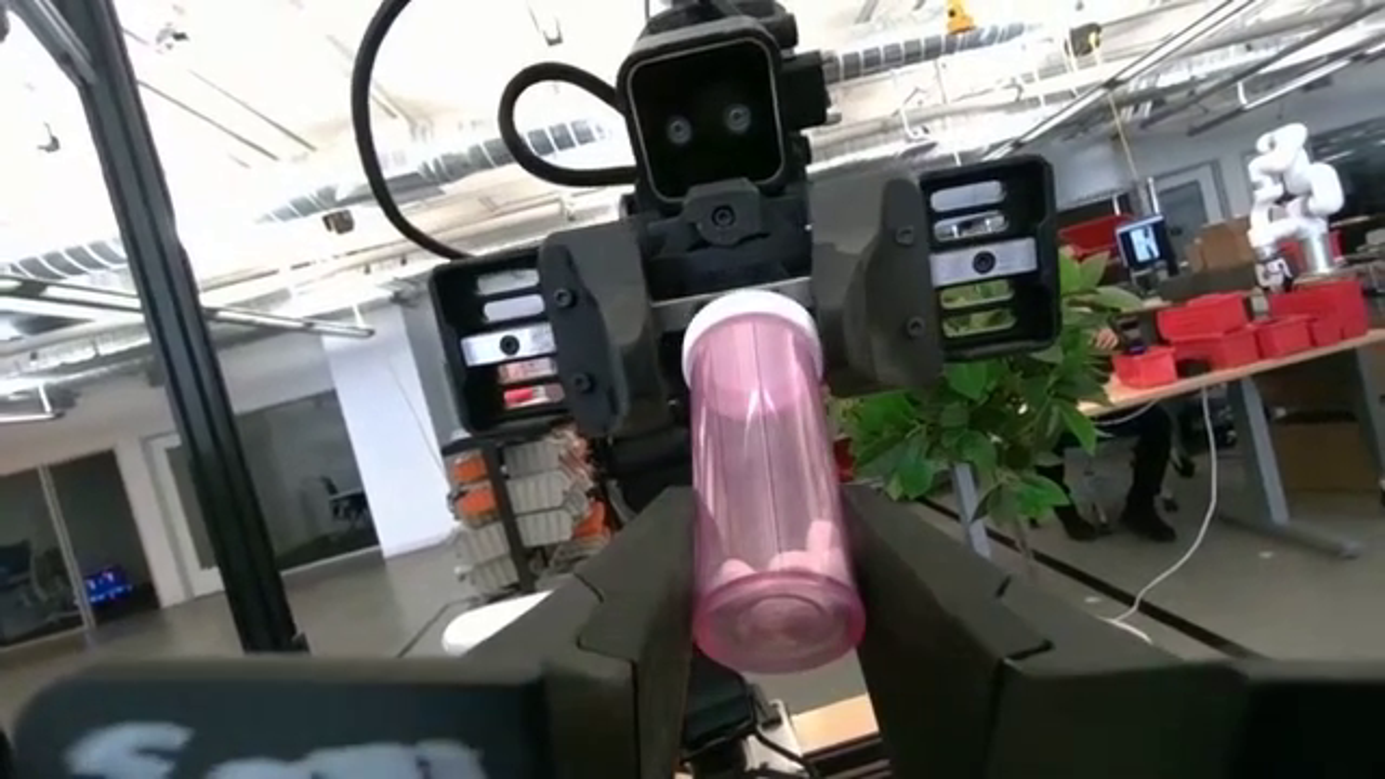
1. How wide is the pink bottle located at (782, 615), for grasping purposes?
2.3 cm.
